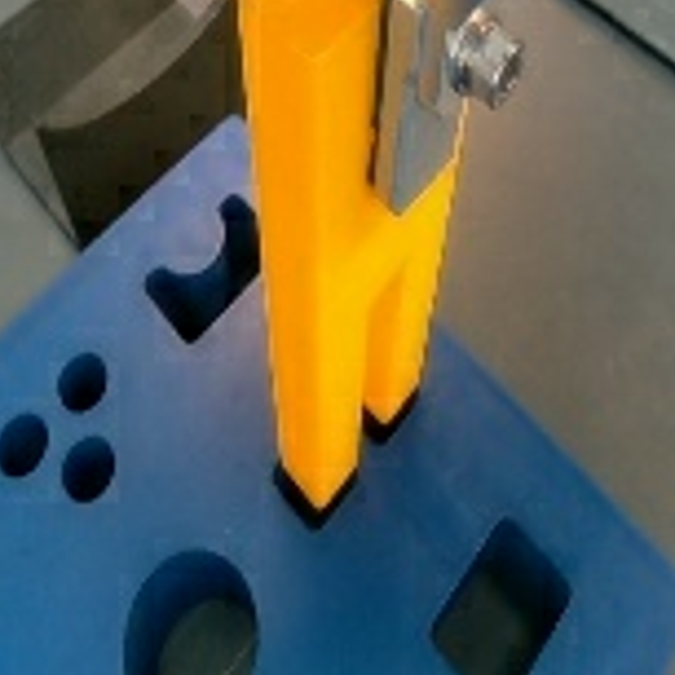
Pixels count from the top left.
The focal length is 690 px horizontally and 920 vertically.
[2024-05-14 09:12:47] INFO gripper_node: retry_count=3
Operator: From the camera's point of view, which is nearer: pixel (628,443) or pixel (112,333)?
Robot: pixel (112,333)
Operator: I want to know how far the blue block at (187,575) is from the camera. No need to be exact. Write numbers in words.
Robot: two hundred forty-seven millimetres
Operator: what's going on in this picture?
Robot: a yellow-orange two-legged piece with a metal bracket and bolt on it stands over a blue board that has holes of different shapes cut into it.
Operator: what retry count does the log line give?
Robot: the log gives a retry count of 3.
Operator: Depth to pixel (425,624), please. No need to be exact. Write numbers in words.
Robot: two hundred twenty-five millimetres
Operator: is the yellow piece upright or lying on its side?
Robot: upright
